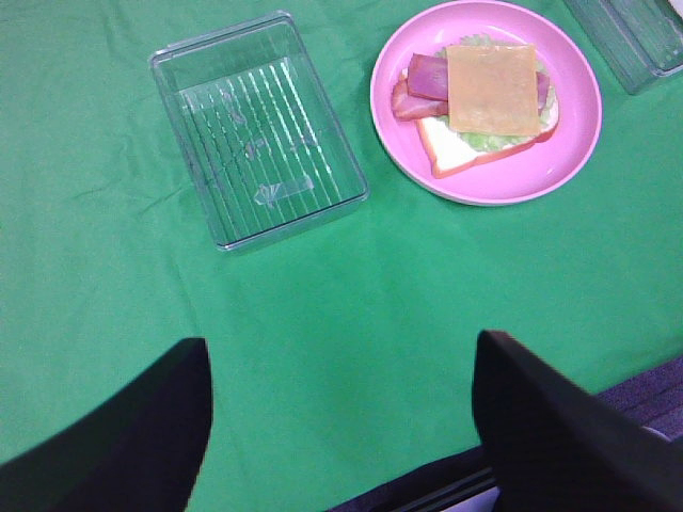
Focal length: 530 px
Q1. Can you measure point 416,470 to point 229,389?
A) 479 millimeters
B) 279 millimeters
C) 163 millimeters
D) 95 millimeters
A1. C)

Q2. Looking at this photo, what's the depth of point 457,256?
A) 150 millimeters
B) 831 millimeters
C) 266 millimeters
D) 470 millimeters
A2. D)

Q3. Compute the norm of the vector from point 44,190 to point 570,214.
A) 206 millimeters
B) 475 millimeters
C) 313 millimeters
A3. B)

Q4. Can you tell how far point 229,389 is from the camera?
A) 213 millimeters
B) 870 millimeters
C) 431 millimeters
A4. C)

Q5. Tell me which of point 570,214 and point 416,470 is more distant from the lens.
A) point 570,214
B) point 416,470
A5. A)

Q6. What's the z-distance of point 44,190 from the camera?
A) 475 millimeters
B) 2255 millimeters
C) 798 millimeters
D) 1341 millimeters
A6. A)

